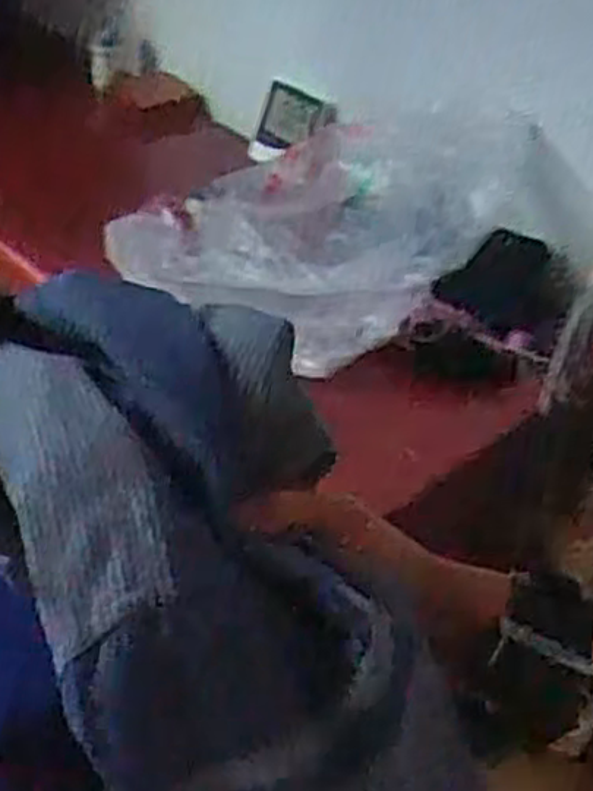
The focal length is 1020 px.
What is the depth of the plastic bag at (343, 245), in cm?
107.0
